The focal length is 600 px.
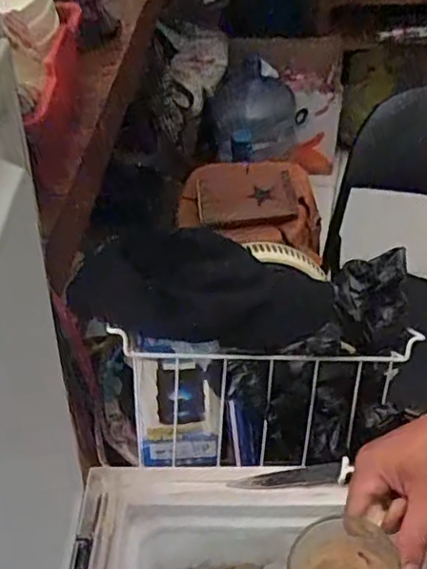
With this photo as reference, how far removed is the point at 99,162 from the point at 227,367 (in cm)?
38.4

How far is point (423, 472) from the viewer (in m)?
0.395

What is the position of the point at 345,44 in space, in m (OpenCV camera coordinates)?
(0.473, -0.818, 2.294)

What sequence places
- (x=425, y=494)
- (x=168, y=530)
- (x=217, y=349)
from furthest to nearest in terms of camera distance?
(x=217, y=349), (x=168, y=530), (x=425, y=494)

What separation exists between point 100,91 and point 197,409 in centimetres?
54.8

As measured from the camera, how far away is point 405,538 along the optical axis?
0.382m

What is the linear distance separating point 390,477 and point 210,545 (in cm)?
26.7

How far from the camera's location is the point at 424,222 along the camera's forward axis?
1.839 metres

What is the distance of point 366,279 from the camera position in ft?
2.363

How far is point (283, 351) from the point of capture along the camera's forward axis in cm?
65.7

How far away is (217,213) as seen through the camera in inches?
49.49

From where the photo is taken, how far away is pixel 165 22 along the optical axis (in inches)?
74.37

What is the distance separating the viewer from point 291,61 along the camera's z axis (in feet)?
7.219

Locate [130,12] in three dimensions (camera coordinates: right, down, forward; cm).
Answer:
(-15.1, -48.2, 121.4)

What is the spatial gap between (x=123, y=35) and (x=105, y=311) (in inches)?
18.44

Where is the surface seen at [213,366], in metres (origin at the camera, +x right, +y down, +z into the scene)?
(0.000, 0.098, 0.674)

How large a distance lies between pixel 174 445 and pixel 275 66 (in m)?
1.752

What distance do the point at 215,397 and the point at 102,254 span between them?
0.988ft

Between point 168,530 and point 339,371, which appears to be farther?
point 339,371

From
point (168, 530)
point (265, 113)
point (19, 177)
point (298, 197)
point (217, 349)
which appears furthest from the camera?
point (265, 113)

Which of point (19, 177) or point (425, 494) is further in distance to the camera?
point (425, 494)

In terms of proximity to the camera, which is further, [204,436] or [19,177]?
[204,436]

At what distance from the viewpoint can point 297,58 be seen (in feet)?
7.284
